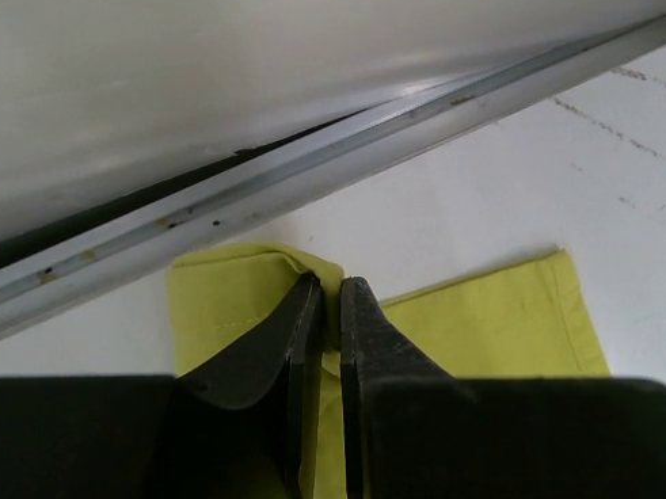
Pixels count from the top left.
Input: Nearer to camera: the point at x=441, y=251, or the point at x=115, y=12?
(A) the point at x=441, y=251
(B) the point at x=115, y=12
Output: B
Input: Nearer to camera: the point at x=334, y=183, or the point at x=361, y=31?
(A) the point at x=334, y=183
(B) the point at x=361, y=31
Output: B
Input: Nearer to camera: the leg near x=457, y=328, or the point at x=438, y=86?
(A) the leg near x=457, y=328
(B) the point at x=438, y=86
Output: A
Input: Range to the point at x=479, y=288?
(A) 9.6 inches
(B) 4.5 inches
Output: A
